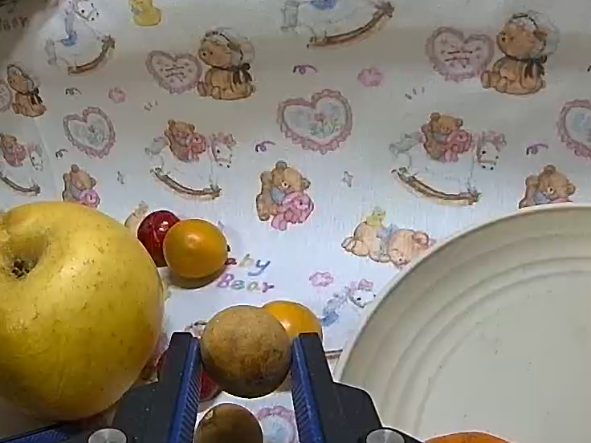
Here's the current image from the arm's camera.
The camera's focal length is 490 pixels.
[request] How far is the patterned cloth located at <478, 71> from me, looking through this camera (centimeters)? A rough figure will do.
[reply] 18 centimeters.
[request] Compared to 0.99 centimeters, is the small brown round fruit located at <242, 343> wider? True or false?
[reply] True.
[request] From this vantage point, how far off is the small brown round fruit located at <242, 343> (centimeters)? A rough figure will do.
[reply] 12 centimeters.
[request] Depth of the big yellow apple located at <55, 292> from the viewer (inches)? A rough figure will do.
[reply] 6 inches.
